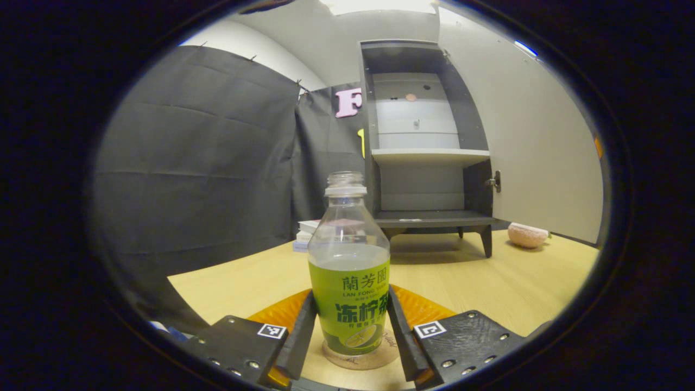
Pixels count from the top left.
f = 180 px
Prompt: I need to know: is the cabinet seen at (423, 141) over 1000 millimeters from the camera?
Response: No.

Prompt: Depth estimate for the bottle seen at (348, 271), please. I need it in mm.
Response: It's about 90 millimeters away.

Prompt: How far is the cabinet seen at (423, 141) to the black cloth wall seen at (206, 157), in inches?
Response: 43.5 inches

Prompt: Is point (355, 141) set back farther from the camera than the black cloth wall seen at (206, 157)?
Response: Yes.

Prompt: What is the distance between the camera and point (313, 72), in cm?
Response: The depth is 223.2 centimeters.

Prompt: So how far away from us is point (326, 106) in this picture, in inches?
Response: The camera is 50.2 inches from point (326, 106).

